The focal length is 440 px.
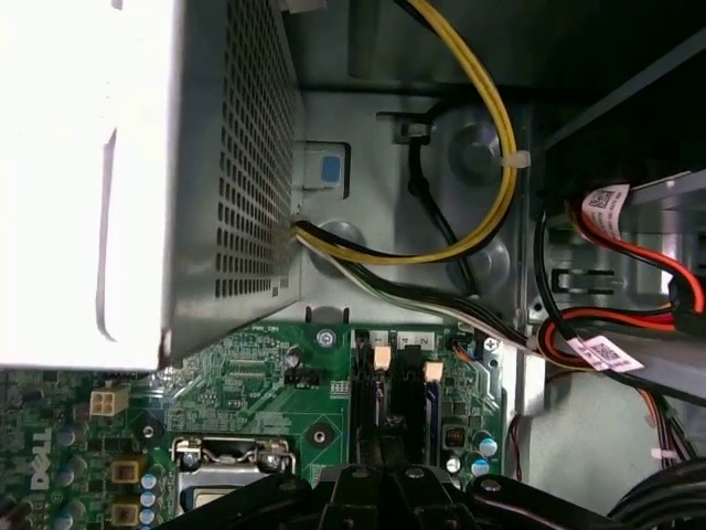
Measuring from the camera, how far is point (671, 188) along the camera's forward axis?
123 millimetres

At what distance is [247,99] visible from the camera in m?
0.089

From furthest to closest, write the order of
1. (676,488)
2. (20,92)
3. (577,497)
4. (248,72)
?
(577,497) → (676,488) → (248,72) → (20,92)

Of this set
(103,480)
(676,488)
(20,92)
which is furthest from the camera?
(103,480)

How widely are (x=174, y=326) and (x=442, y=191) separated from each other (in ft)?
0.567

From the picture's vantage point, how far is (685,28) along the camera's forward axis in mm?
140

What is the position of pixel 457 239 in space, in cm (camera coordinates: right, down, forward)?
(4.9, -1.5, 20.5)

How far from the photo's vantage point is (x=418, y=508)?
0.088m

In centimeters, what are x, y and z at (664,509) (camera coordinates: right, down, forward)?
(10.2, 7.8, 14.1)

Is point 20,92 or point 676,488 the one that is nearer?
point 20,92

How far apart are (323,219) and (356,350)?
0.063 m

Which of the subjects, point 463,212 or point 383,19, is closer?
point 383,19

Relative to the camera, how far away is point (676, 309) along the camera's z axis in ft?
0.411

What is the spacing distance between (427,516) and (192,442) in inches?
5.36

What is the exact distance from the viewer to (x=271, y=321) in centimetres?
19.3

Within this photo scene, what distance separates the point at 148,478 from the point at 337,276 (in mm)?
118

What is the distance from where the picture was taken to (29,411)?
19.0 centimetres

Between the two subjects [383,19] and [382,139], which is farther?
[382,139]

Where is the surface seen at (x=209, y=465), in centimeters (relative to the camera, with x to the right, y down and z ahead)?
(-6.2, 8.4, 18.7)

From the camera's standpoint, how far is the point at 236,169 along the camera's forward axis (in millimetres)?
82

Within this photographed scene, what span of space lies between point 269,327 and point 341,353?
0.111 ft

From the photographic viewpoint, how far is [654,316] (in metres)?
0.136

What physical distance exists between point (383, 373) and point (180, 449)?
9.4 cm
